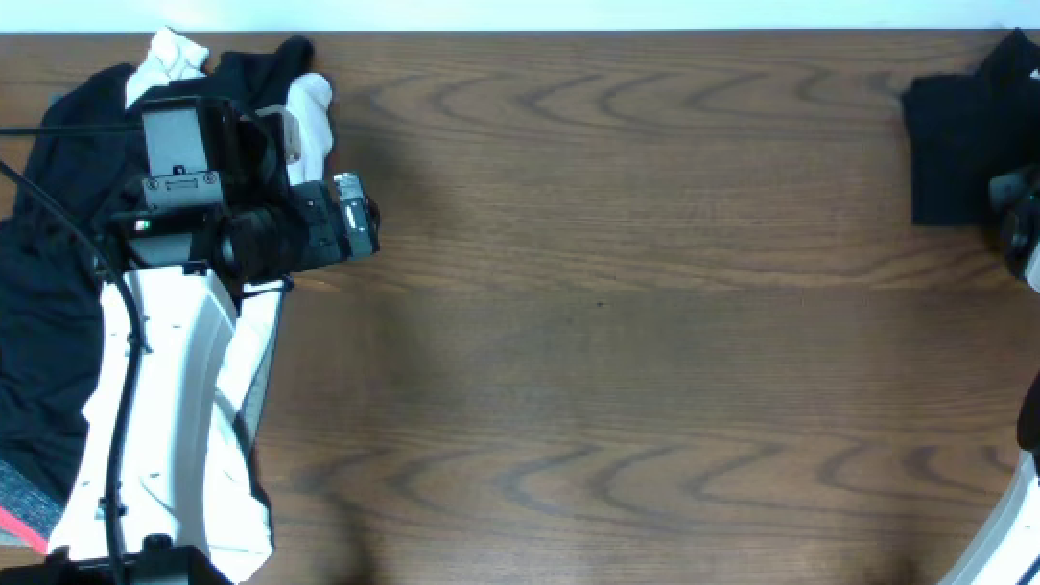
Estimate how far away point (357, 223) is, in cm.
71.0
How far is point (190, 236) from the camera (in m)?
0.527
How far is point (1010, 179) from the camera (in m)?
0.895
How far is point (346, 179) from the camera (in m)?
0.711
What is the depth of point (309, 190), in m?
0.691
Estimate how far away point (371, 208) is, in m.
0.765
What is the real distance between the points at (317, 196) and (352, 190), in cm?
3.2
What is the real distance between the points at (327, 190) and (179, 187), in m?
0.137
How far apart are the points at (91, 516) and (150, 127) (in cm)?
27.1
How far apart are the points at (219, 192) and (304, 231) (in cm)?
11.8
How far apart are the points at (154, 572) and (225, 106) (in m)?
0.338
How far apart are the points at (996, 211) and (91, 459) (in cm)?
85.8
